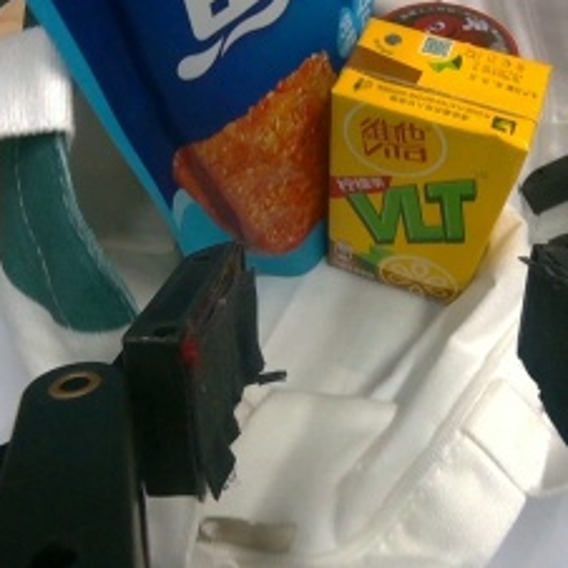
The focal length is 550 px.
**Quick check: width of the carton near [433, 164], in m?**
Looks like 0.061 m.

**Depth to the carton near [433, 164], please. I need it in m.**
It's about 0.180 m away.

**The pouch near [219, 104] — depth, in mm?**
I'd say 156 mm.

